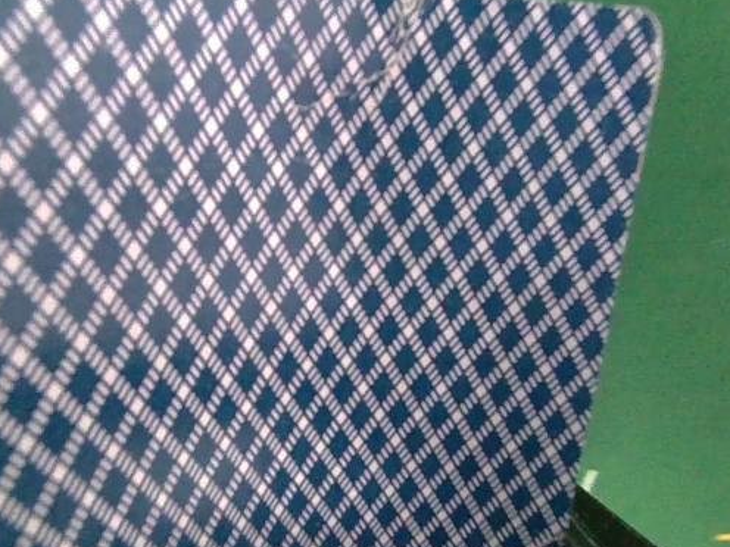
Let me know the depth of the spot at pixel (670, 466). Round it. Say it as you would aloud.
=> Five inches
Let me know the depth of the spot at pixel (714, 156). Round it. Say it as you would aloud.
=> Five inches
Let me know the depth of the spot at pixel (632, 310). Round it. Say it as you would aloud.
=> Five inches
